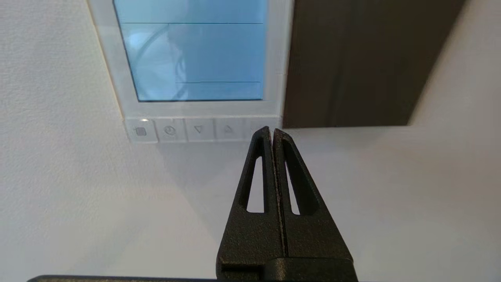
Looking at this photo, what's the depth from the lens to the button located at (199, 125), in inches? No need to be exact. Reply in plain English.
Approximately 6 inches.

